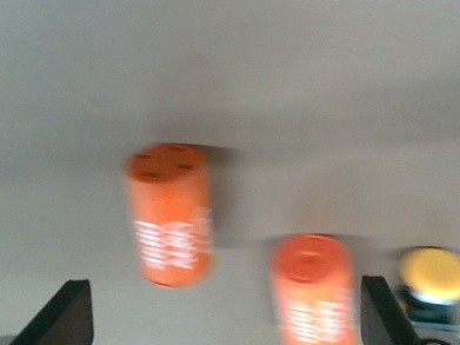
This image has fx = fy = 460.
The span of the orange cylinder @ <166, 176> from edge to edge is 4.7 cm.
